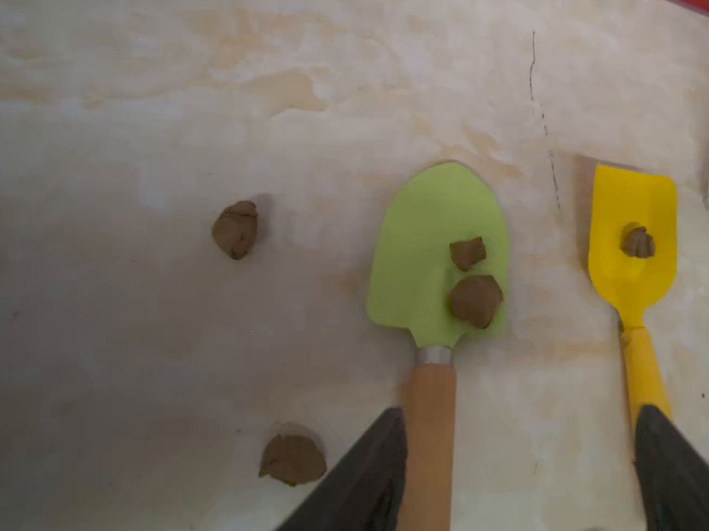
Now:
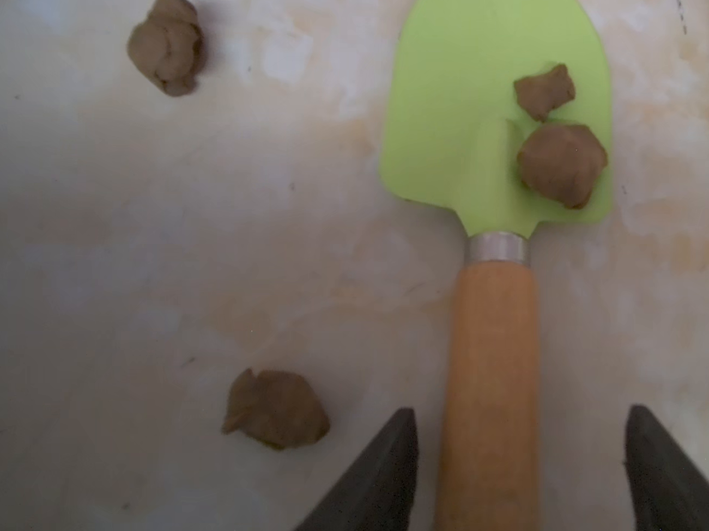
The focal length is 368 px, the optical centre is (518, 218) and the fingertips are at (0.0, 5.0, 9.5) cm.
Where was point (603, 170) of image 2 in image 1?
[500, 304]
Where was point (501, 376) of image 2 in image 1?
[434, 432]
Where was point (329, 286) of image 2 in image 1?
[328, 379]
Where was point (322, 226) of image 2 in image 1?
[324, 341]
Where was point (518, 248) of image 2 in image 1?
[446, 355]
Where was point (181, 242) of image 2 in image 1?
[235, 353]
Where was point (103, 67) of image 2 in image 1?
[192, 239]
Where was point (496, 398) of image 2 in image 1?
[430, 445]
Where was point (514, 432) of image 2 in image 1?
[441, 461]
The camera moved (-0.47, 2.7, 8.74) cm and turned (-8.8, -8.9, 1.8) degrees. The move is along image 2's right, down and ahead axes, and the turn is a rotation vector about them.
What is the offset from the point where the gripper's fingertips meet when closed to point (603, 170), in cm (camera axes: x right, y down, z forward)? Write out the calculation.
Same point in image 1: (500, 304)
Lens distortion: small, but non-square pixels can throw off triangulation
Estimated depth ≈ 12.3 cm
Right of the camera = (x - centre x) · depth / focal length = (603 - 518) · 12.3 / 368 = 2.8 cm
Down from the camera = (y - centre y) · depth / focal length = (170 - 218) · 12.3 / 368 = -1.6 cm
Offset = (right, down, depth) - fingertips = (2.8, -1.6, 12.3) - (0.0, 5.0, 9.5) = (2.8, -6.6, 2.8) cm
Between the fingers? no
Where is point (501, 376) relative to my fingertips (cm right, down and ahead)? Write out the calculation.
Same point in image 1: (434, 432)
Lens distortion: small, but non-square pixels can throw off triangulation
Estimated depth ≈ 8.7 cm
Right of the camera ≈ -0.4 cm
Down from the camera ≈ 3.5 cm
Offset = (right, down, depth) - fingertips = (-0.4, 3.5, 8.7) - (0.0, 5.0, 9.5) = (-0.4, -1.5, -0.8) cm
Between the fingers? maybe
